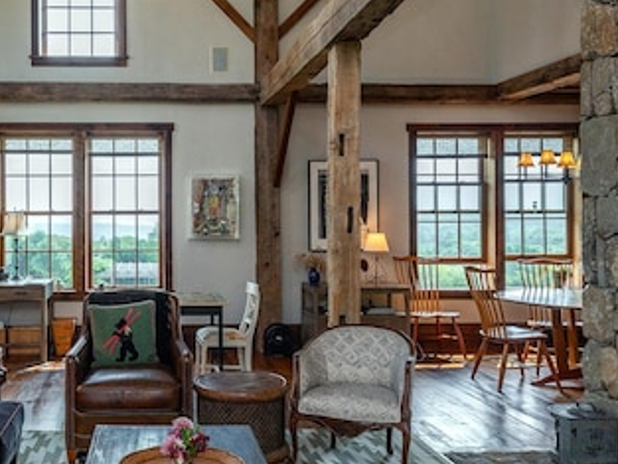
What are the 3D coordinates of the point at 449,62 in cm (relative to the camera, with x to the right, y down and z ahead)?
(154, -191, 866)

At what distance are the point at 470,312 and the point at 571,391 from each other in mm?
2178

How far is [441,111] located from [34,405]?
5424 millimetres

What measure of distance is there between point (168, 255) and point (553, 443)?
4.59 m

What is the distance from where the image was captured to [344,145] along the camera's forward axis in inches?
205

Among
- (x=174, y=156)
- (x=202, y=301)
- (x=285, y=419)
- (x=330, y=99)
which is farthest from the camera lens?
(x=174, y=156)

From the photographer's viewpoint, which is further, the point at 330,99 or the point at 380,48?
the point at 380,48

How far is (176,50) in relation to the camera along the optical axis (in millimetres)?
8188

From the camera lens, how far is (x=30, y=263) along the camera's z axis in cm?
802

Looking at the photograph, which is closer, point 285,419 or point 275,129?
point 285,419

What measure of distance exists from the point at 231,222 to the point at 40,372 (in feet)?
8.52

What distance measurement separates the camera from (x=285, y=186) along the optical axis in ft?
27.6

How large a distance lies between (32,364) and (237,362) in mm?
2021

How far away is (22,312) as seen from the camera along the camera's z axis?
7727 millimetres

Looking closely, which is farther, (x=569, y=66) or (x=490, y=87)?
(x=490, y=87)

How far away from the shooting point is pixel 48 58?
7.94 m

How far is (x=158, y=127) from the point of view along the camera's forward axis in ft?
26.8

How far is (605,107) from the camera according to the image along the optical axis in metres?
4.63

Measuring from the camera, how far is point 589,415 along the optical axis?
4501mm

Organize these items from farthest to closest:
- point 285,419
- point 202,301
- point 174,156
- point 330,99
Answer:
point 174,156 > point 202,301 > point 330,99 > point 285,419

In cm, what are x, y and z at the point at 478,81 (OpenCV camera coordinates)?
(187, -169, 870)

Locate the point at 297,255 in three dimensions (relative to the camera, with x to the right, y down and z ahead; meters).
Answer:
(-0.15, 0.26, 8.34)

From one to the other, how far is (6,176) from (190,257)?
7.19 feet
